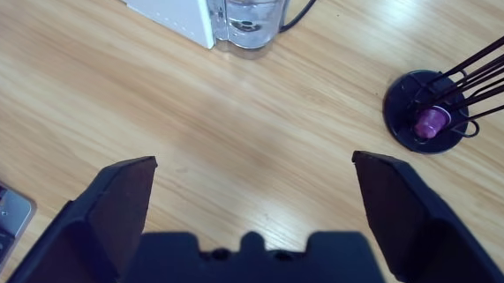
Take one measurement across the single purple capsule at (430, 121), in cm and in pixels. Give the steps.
True size ≈ 2.9 cm
Edge pixels: (422, 112), (439, 131)
Size in the image = √((439 − 422)² + (131 − 112)²) = 25 px
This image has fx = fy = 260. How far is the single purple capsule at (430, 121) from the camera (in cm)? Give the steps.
Distance from the camera = focal length × true size ÷ size in the image = 260 × 2.9 ÷ 25 = 30.2 cm
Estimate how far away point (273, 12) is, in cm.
26.6
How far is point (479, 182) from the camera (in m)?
0.335
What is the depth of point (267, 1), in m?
0.243
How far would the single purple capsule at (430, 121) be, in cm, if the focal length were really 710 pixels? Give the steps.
Distance from the camera = focal length × true size ÷ size in the image = 710 × 2.9 ÷ 25 = 82.4 cm
